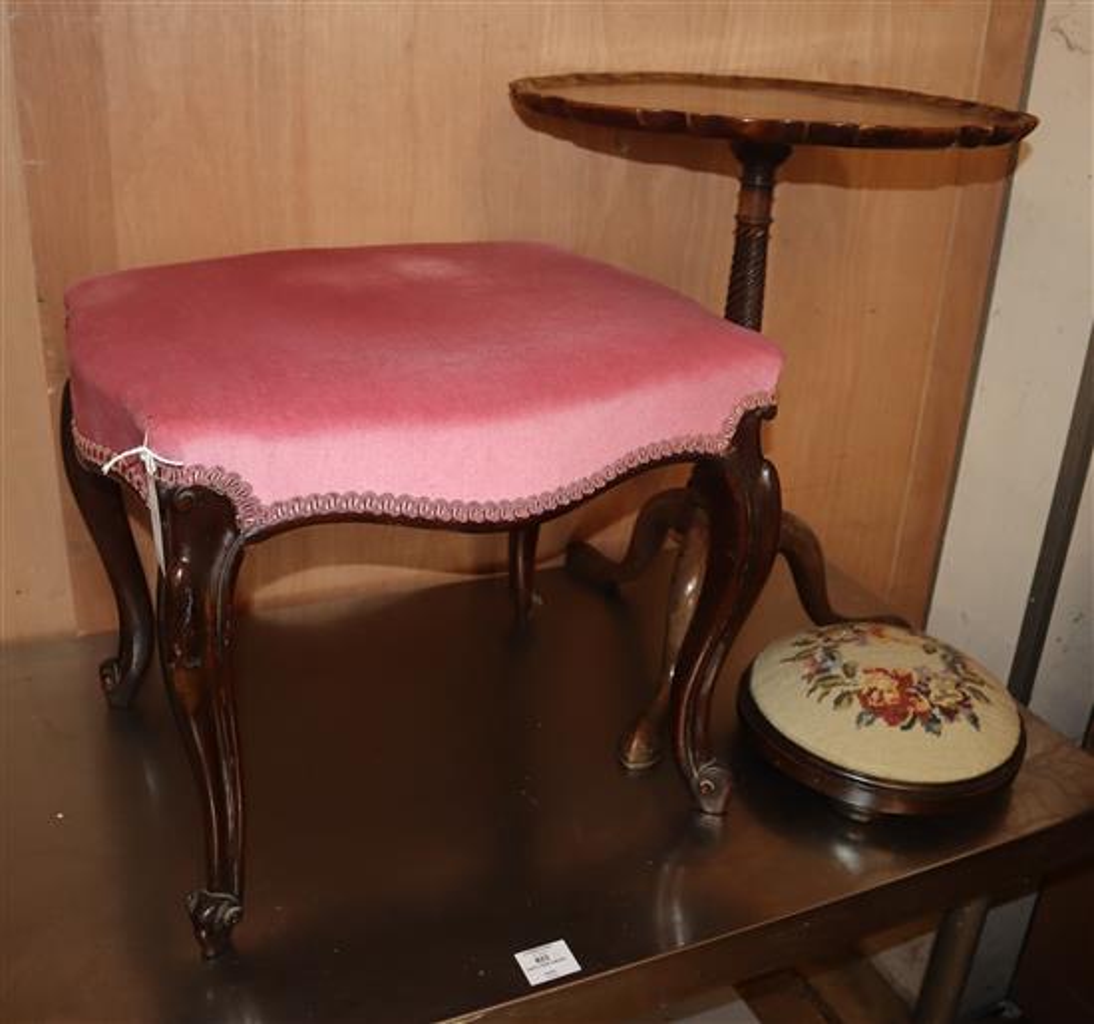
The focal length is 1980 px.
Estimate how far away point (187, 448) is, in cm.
126.6
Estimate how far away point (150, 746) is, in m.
1.68
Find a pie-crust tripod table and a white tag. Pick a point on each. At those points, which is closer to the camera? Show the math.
Pie-crust tripod table: at (760, 156), depth: about 161.3 cm
White tag: at (156, 519), depth: about 129.8 cm
Compare the depths: 129.8 < 161.3
Closer: white tag
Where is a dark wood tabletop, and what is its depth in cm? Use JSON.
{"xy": [772, 112], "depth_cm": 155.3}
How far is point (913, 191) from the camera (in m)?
2.02
